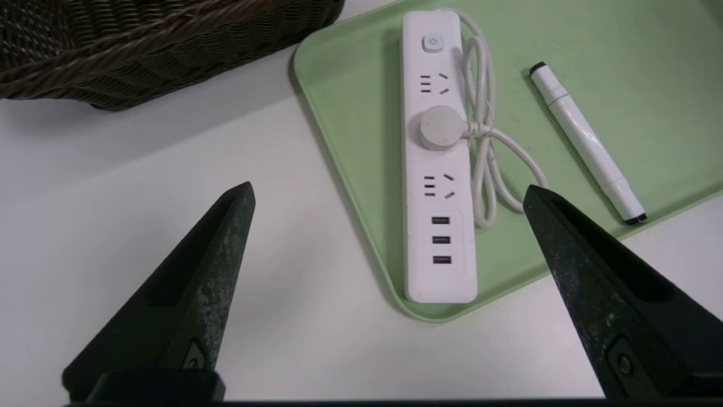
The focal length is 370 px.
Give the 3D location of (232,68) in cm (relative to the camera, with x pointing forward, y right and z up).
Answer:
(32.5, -11.5, 12.4)

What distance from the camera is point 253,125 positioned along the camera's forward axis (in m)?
0.317

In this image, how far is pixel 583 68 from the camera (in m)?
0.322

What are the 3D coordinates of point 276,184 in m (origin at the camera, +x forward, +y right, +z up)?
(0.304, -0.070, 0.018)

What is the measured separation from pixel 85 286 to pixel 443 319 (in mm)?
281

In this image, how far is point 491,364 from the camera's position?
0.876ft

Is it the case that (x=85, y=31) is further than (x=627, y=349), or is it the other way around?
(x=85, y=31)

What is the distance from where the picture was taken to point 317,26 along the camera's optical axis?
318mm

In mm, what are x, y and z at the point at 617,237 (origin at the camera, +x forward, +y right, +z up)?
(277, 197, -24)

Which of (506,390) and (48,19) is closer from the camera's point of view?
(506,390)

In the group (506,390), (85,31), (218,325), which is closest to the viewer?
(218,325)

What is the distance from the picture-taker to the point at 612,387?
0.081 m

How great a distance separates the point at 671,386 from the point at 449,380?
0.222m

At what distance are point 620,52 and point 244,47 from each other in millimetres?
331

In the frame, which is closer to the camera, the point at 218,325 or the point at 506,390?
the point at 218,325

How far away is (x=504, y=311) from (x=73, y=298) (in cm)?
33.6

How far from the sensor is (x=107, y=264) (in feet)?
0.951

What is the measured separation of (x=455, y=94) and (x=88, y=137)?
31.7 cm

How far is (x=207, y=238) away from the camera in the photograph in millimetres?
93

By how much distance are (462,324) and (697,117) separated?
0.270m

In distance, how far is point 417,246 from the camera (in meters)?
0.257

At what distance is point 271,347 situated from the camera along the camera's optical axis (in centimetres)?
27.3

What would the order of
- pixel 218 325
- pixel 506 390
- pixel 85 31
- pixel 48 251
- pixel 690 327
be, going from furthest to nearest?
pixel 85 31 → pixel 48 251 → pixel 506 390 → pixel 218 325 → pixel 690 327
